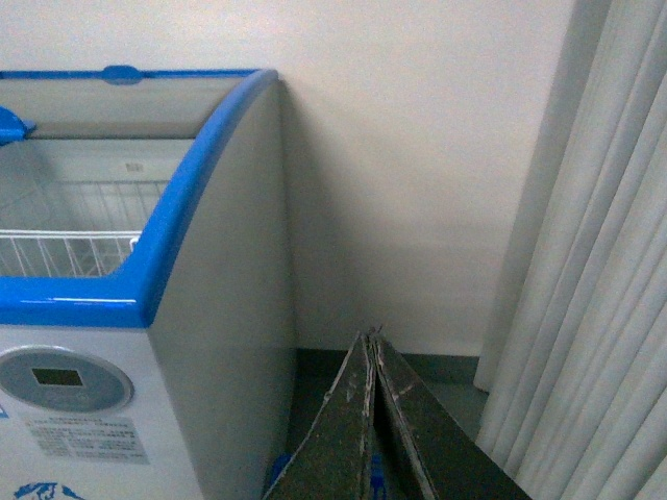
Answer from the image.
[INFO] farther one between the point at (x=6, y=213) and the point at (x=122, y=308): The point at (x=6, y=213).
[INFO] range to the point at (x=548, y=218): 68 cm.
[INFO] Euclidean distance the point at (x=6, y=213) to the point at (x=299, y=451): 83 cm.
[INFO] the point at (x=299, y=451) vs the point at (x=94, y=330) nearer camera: The point at (x=299, y=451).
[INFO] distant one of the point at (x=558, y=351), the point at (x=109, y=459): The point at (x=558, y=351).
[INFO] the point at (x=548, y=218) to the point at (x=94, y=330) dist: 66 cm.
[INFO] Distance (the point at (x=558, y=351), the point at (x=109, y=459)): 63 cm.
